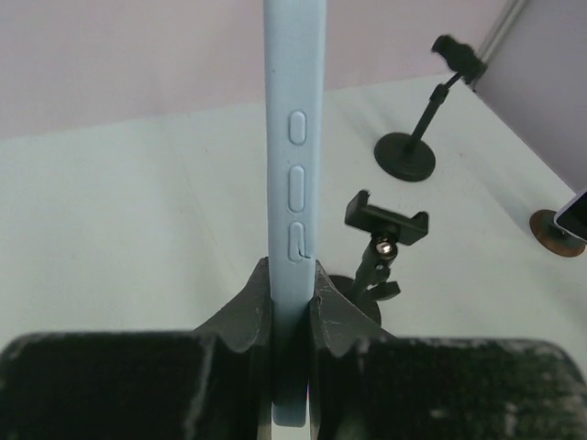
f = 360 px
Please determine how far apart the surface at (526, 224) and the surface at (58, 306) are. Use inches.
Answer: Approx. 28.7 inches.
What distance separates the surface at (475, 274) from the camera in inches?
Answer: Approx. 21.6 inches.
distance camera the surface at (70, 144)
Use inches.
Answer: Approx. 22.6 inches.
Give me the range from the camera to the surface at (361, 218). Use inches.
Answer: Approx. 13.0 inches.
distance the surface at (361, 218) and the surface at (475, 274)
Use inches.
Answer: Approx. 12.5 inches.
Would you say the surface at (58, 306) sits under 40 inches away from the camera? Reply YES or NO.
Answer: YES.
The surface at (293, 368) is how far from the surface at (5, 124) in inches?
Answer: Approx. 24.7 inches.
